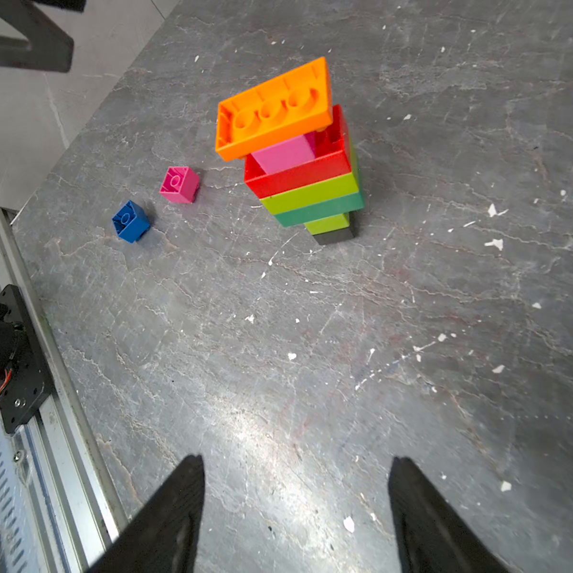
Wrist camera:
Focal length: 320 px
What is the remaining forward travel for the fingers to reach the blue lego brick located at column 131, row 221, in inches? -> I'd say 11.4 in.
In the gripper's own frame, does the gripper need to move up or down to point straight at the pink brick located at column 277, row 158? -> Move up.
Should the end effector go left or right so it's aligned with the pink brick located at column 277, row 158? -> The answer is left.
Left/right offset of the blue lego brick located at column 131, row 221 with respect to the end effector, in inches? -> Just about 7.7 in left.
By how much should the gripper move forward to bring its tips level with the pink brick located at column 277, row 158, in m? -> Approximately 0.131 m.
